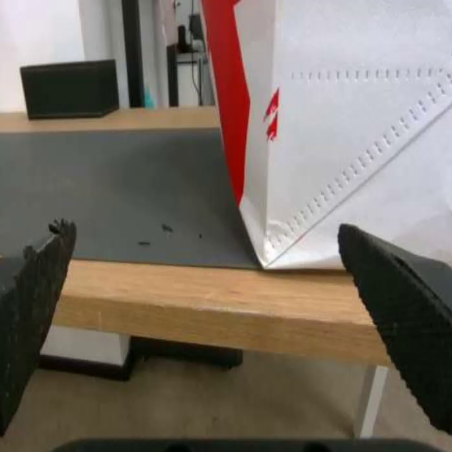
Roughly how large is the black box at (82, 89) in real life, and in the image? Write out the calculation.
Real span: about 23.0 cm
Endpoints: (24, 93), (117, 87)
Apparent span = sqrt((117 - 24)^2 + (93 - 87)^2) = 93 px
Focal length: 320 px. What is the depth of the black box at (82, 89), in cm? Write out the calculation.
Distance from the camera = focal length * real span / apparent span = 320 * 23.0 / 93 = 79.1 cm
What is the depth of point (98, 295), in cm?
24.8
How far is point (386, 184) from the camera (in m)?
0.210
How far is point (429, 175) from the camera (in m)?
0.204
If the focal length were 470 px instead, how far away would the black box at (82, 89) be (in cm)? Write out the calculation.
Distance from the camera = focal length * real span / apparent span = 470 * 23.0 / 93 = 116.2 cm
